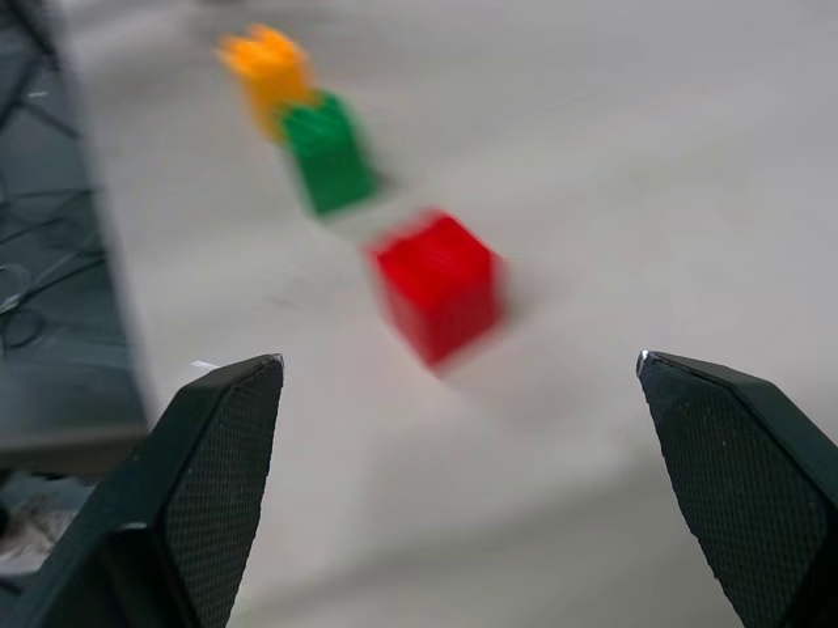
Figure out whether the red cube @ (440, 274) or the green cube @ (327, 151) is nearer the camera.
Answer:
The red cube
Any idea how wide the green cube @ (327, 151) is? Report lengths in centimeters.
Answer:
2.7 cm
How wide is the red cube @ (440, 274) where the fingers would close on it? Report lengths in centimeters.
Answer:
3.9 cm
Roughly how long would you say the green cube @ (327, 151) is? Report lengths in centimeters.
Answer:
4.3 cm
